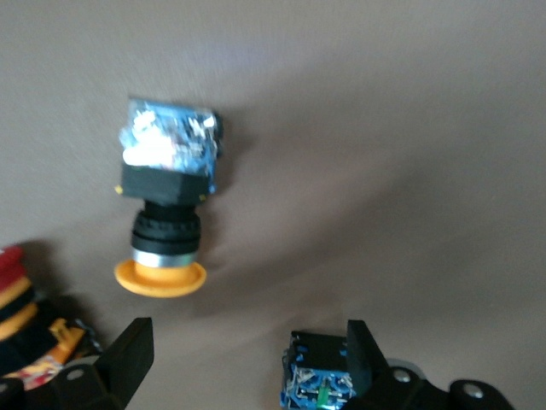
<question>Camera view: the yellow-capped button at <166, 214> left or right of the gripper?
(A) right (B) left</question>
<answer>(B)</answer>
